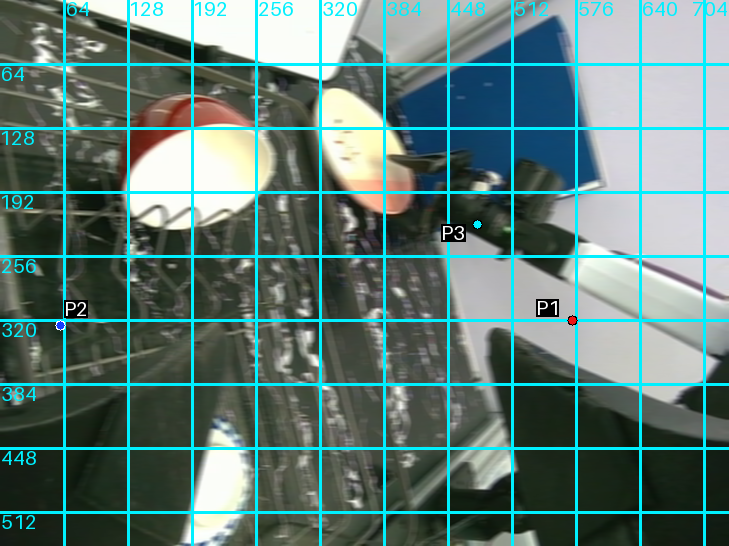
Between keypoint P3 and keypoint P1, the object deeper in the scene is keypoint P1.
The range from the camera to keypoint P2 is 0.310 meters.
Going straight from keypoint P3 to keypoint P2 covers 0.484 meters.
